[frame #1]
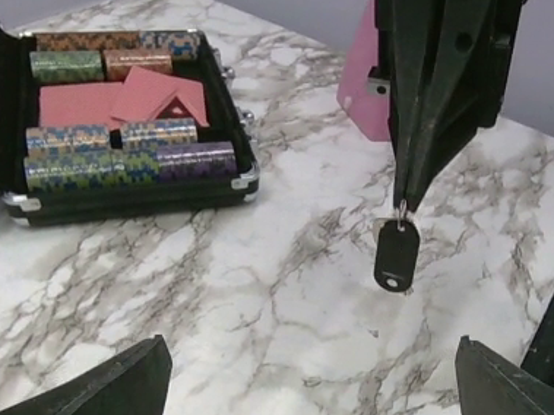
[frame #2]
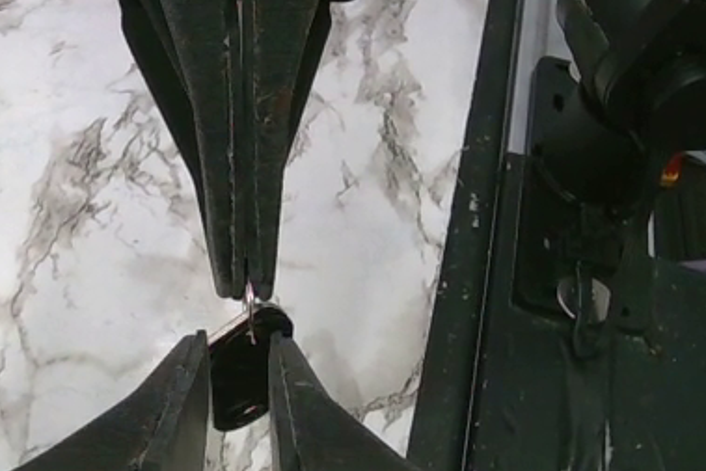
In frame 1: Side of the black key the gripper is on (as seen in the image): left
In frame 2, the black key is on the left.
